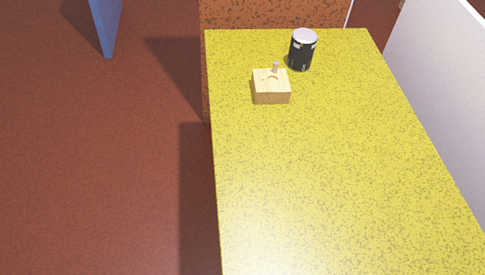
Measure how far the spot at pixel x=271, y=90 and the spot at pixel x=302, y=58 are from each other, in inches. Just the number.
6.6

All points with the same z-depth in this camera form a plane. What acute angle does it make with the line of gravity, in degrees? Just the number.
50

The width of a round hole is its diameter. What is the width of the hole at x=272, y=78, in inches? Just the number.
1.2

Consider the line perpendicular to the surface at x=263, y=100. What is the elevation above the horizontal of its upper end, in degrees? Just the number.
0

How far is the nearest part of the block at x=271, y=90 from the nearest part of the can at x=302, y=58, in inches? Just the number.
2.2

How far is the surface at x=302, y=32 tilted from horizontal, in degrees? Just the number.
0

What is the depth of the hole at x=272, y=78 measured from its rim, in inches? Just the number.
0.3

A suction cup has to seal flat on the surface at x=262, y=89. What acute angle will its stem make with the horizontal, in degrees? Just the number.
88

